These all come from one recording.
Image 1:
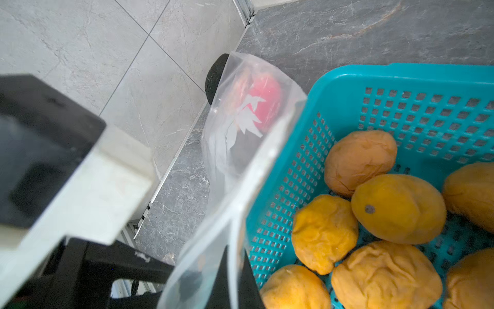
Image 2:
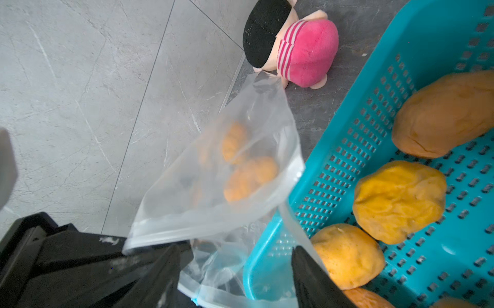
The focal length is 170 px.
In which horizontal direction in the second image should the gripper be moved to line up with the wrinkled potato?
right

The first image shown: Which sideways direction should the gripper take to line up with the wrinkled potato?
right

